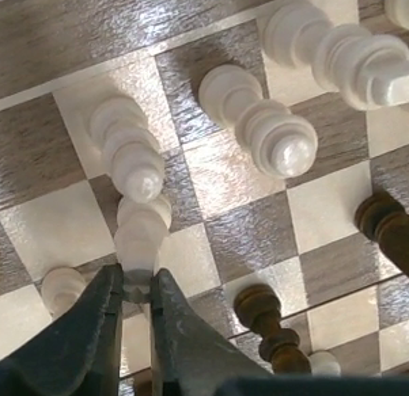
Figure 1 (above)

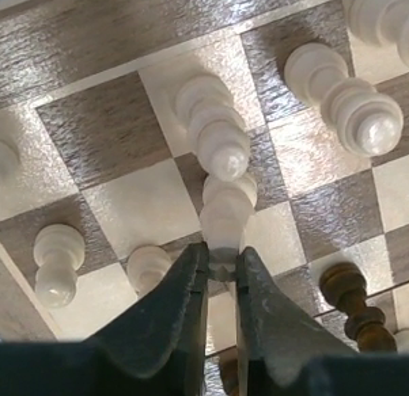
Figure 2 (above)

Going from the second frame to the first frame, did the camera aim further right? Yes
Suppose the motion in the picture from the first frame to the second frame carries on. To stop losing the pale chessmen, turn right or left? Right
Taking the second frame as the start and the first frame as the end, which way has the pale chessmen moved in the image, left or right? Left
